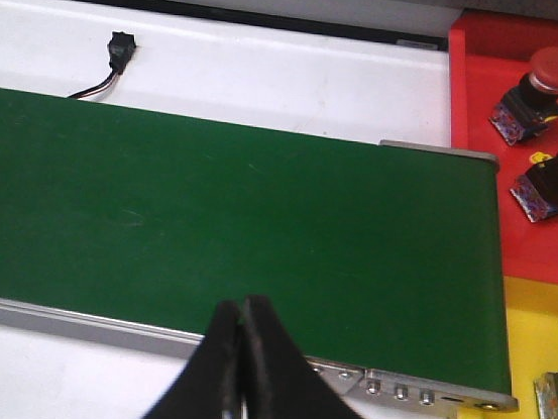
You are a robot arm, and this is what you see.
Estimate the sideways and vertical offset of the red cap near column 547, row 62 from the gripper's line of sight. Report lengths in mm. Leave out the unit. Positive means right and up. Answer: [217, 39]
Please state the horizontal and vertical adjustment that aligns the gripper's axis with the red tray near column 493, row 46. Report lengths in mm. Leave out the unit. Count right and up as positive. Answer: [225, 44]
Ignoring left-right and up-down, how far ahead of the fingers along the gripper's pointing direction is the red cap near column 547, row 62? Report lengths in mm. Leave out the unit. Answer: 276
